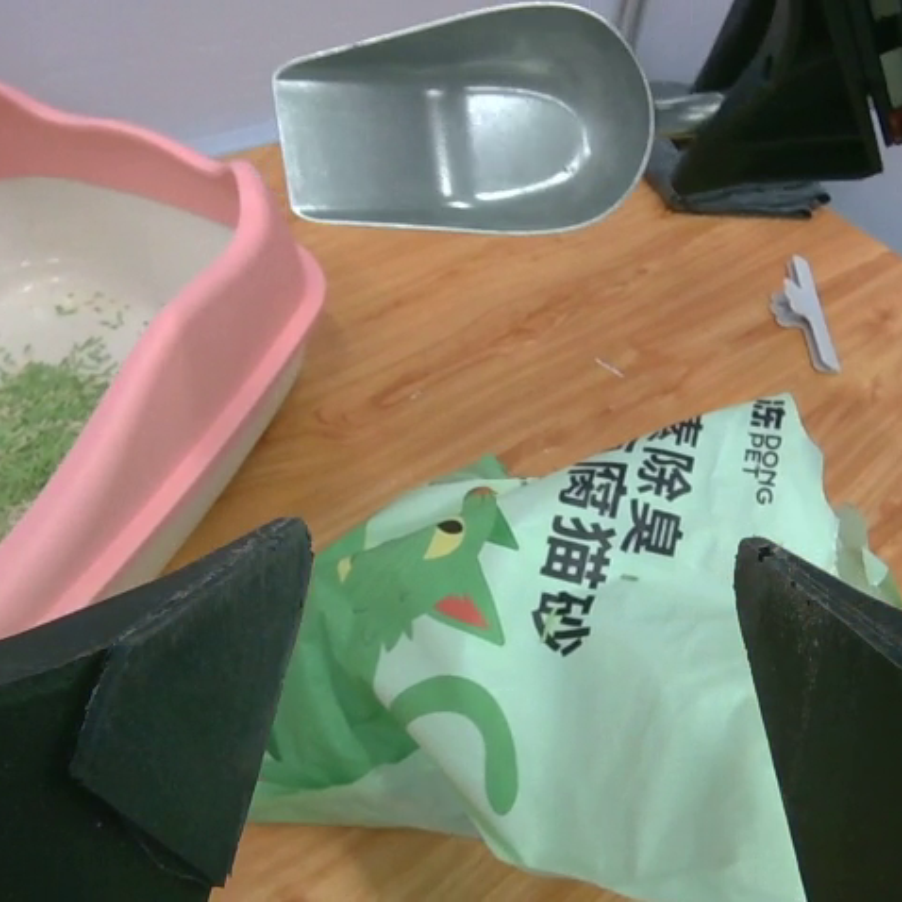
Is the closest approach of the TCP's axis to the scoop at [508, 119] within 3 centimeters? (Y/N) Y
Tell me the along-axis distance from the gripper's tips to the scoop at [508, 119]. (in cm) It's 21.2 centimeters.
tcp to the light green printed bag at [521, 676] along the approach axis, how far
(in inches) Looks like 1.4 inches.
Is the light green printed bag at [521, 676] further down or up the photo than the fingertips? The light green printed bag at [521, 676] is further down in the photo.
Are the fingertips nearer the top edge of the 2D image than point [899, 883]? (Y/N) Y.
